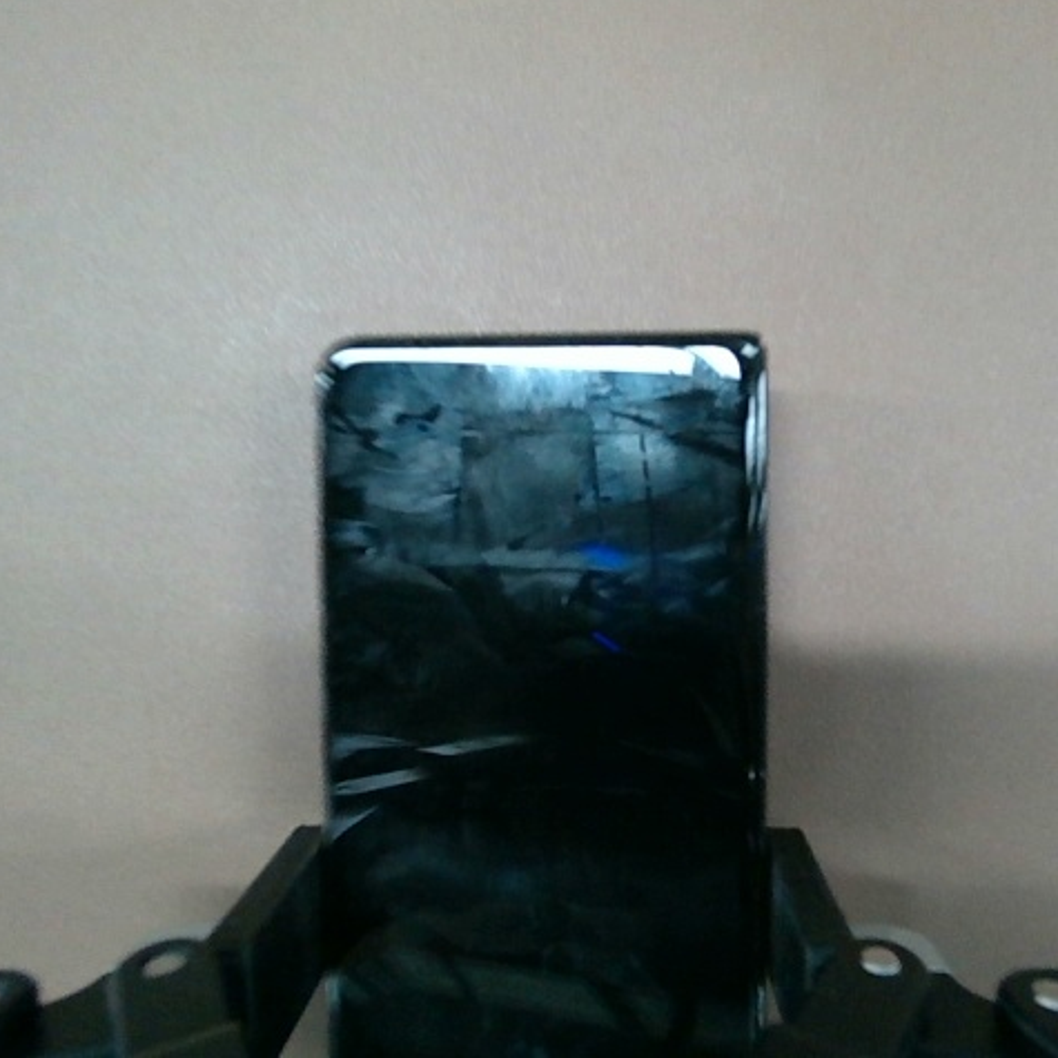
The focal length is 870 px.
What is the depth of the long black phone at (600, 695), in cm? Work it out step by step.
Real size ≈ 7.0 cm
Opposite edges: (324, 698), (765, 694)
Size in pixels = √((765 - 324)² + (698 - 694)²) = 441 px
Distance = focal length × real size / size in pixels = 870 × 7.0 / 441 = 13.8 cm
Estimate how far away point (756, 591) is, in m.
0.133
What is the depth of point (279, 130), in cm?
15.9
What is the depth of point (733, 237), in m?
0.161
